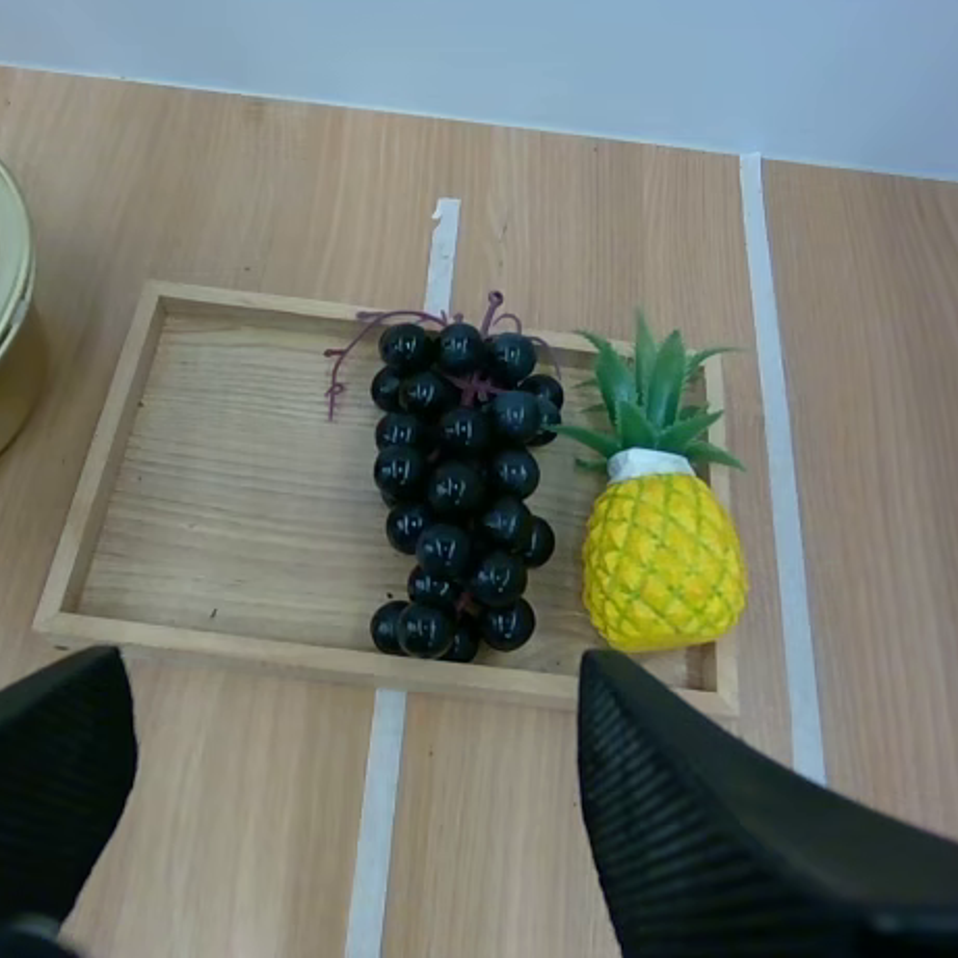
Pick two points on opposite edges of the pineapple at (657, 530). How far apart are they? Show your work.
Physical size ≈ 12.0 cm
Opposite edges: (637, 338), (670, 648)
Size in the image = √((670 − 637)² + (648 − 338)²) = 312 px
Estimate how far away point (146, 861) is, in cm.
28.3
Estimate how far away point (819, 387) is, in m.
0.387
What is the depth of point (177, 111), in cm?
43.3
